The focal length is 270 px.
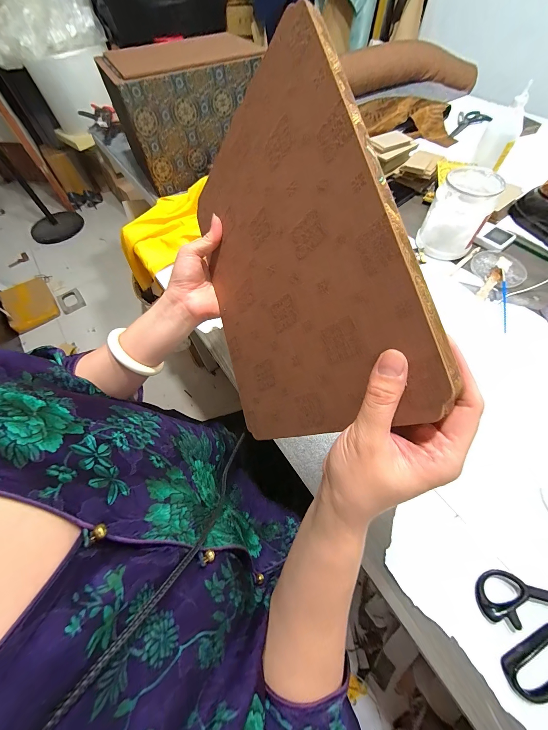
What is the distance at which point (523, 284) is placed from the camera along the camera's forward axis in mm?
552

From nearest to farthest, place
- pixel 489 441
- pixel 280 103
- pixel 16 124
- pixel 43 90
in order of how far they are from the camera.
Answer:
pixel 280 103 < pixel 489 441 < pixel 43 90 < pixel 16 124

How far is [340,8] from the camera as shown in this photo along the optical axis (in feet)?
4.776

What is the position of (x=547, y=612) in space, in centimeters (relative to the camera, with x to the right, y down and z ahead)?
(30.8, 27.7, 31.1)

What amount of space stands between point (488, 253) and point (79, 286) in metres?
2.009

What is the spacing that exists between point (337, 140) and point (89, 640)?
33.8 cm

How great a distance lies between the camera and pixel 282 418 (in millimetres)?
284

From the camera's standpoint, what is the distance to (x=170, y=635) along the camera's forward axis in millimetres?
180

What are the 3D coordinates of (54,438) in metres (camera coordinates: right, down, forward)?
(-0.161, 0.053, 0.204)

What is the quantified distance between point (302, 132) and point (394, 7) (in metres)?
2.318

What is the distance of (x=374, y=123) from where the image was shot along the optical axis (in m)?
0.861

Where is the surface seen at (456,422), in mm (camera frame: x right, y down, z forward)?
(112, 34, 167)

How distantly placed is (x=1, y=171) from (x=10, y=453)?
2770 millimetres

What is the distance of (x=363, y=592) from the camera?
0.944 m

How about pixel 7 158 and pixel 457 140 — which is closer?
pixel 457 140

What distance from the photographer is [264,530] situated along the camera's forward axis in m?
0.373

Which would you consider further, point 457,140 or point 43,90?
point 43,90

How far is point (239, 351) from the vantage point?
0.333 m

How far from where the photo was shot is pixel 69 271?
1.697 metres

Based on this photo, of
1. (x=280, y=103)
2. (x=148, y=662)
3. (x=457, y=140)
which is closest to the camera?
(x=148, y=662)

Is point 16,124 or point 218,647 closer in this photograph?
point 218,647

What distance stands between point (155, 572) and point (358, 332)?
217mm

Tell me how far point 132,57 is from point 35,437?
0.969 m
